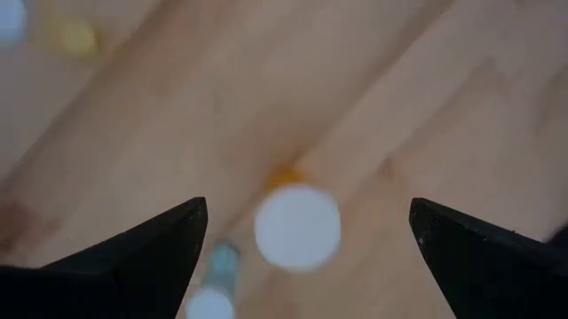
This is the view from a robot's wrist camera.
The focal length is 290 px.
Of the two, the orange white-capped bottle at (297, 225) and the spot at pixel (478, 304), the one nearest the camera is the spot at pixel (478, 304).
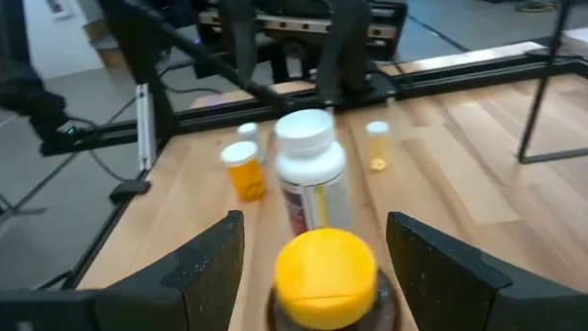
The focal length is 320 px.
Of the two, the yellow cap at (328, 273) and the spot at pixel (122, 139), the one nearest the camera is the yellow cap at (328, 273).
